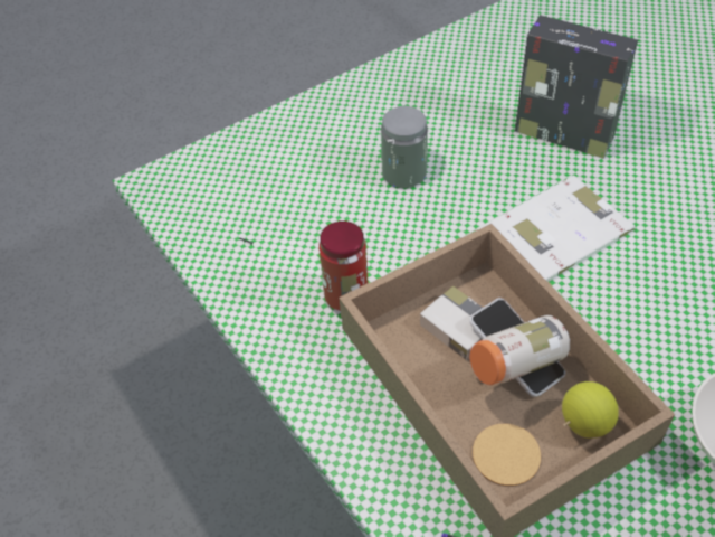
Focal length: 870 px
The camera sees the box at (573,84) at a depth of 1.39 m.
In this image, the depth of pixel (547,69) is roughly 1.40 m.
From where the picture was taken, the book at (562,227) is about 1.36 m away.
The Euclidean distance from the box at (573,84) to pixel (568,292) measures 0.34 m.
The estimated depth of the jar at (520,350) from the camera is 1.11 m.
